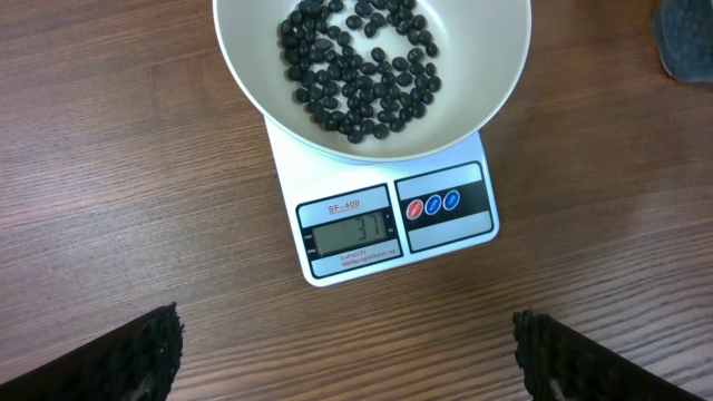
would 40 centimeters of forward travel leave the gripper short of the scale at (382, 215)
no

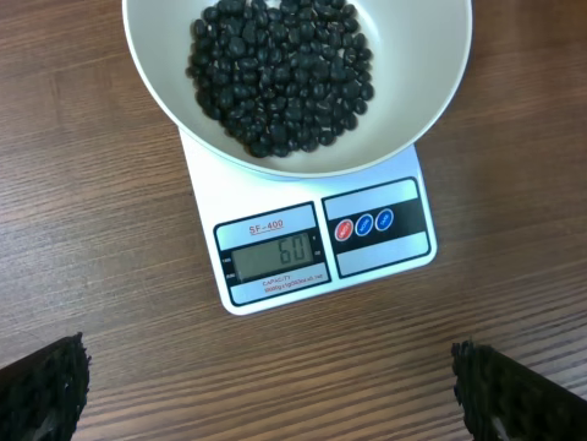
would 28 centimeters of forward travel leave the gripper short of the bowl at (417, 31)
no

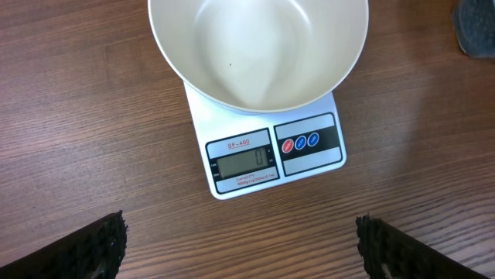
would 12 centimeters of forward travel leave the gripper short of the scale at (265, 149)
yes

